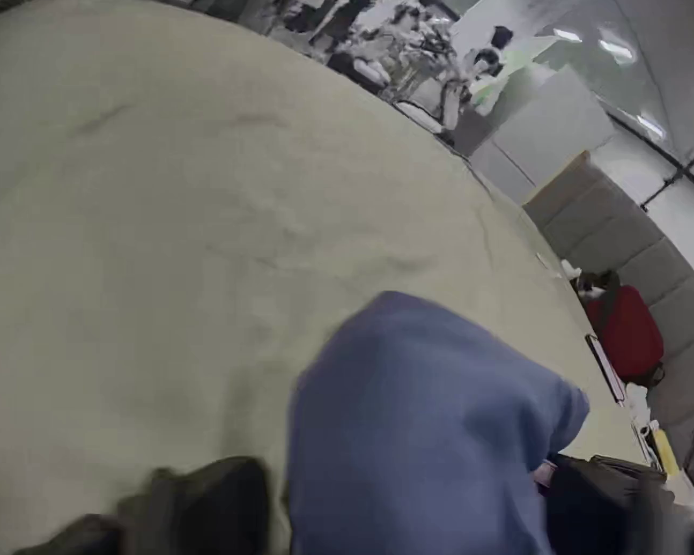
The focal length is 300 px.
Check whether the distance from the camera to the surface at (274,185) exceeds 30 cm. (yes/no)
no

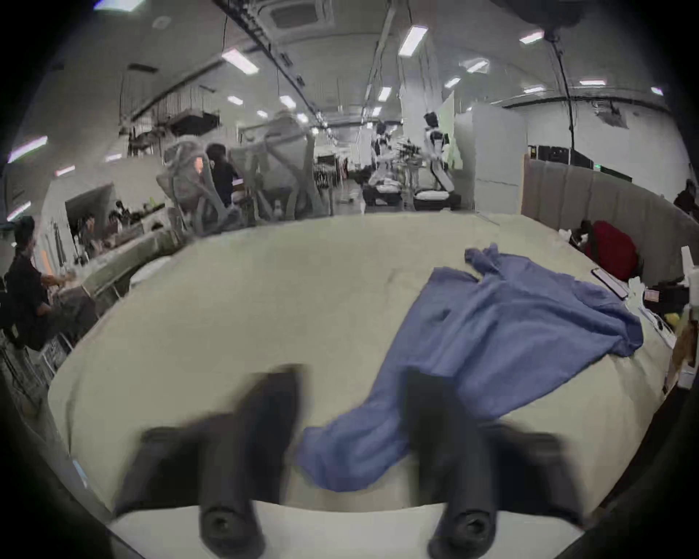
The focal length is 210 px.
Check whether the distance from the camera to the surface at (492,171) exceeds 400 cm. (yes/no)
no

